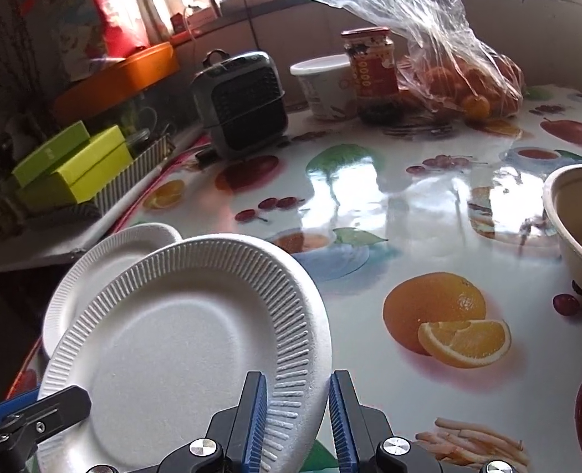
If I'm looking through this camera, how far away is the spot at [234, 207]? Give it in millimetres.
About 356mm.
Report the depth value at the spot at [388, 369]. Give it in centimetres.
About 16.9cm.
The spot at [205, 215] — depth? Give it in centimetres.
About 36.3cm.
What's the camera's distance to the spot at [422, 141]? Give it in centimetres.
About 37.2cm.
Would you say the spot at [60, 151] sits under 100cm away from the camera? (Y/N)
Y.
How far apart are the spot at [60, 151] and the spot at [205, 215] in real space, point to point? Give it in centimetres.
About 34.1cm.
